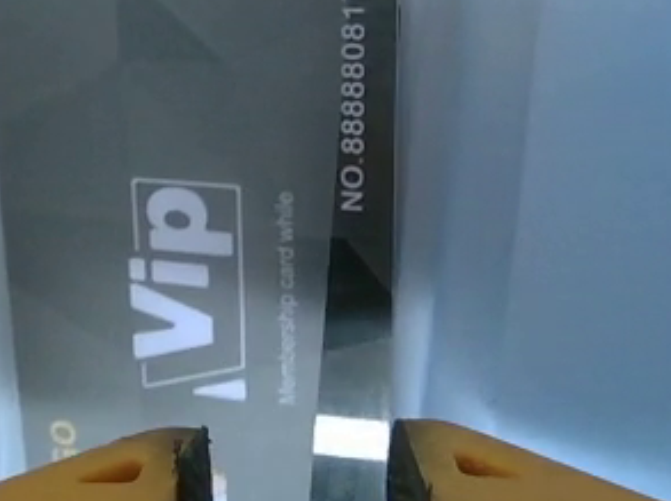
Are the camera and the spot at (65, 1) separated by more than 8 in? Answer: Nope
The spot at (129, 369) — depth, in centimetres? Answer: 12.5
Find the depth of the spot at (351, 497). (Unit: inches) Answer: 4.9
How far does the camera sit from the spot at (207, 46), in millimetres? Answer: 106
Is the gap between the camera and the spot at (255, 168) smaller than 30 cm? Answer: Yep
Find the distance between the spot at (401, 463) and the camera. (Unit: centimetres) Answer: 9.1
